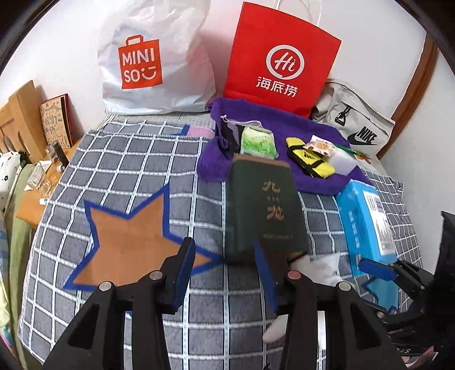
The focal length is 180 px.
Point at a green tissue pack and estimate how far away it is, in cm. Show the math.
Location: (258, 140)
Opposite edges: (240, 139), (275, 144)
Apparent span = sqrt((275 - 240)^2 + (144 - 139)^2) = 35 px
True span ≈ 5.7 cm
Depth = focal length * true span / apparent span = 180 * 5.7 / 35 = 29.3 cm
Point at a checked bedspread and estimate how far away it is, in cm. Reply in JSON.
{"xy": [128, 159], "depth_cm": 24.5}
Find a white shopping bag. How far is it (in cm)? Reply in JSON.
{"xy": [156, 62], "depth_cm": 20.5}
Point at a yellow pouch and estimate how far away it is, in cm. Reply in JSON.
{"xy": [310, 160], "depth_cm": 29.0}
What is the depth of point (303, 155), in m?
0.296
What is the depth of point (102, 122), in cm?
28.8
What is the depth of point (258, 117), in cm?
35.9
